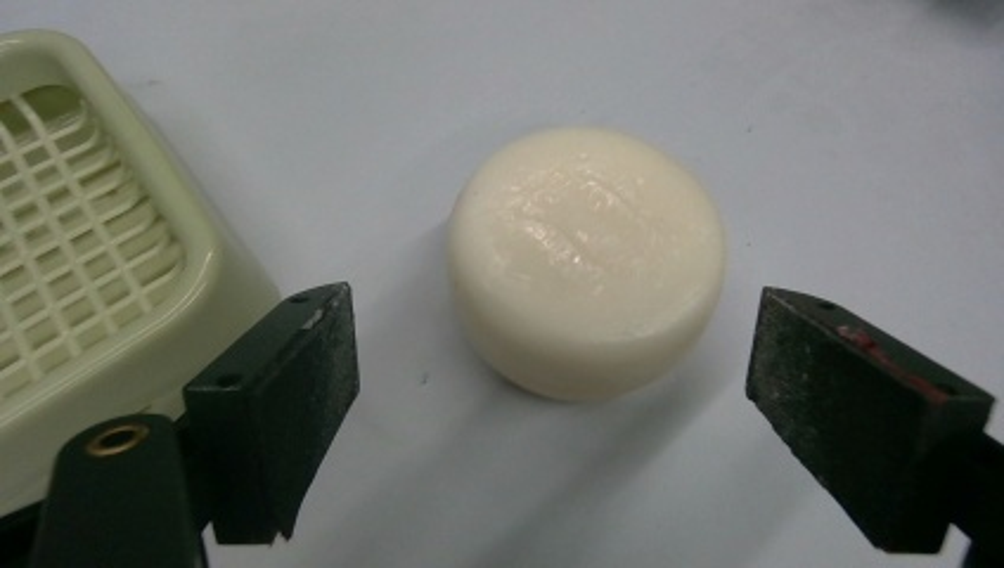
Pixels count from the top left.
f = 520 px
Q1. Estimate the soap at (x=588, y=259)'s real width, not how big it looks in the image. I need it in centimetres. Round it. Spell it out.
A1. Six centimetres.

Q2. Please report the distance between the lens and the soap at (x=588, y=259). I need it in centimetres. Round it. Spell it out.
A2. Eleven centimetres.

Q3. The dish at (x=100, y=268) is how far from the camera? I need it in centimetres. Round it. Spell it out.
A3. Thirteen centimetres.

